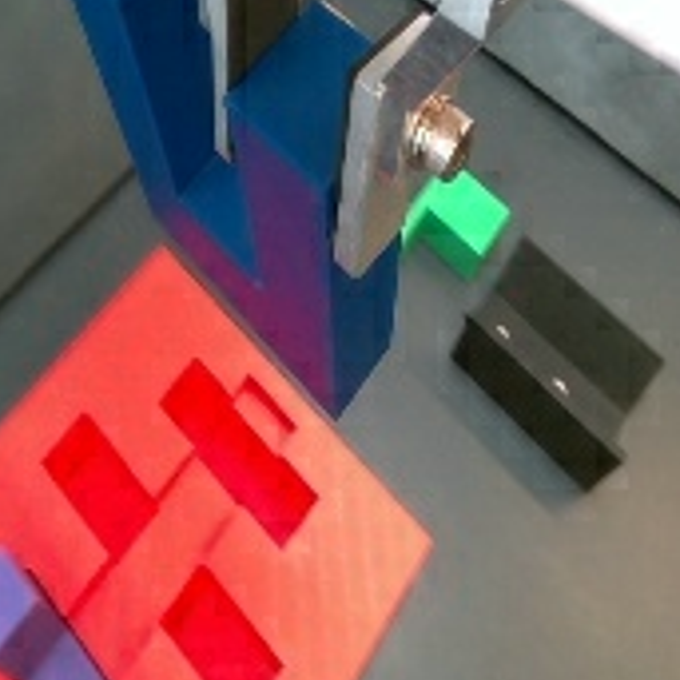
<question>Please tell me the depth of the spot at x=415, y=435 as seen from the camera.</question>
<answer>462 millimetres.</answer>
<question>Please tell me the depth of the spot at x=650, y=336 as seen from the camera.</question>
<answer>523 millimetres.</answer>
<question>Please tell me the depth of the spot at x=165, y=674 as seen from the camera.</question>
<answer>331 millimetres.</answer>
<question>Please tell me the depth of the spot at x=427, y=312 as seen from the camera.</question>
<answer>501 millimetres.</answer>
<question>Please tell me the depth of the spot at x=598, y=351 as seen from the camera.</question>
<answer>485 millimetres.</answer>
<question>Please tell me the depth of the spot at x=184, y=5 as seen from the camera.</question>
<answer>173 millimetres.</answer>
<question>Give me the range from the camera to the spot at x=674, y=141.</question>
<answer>566 millimetres.</answer>
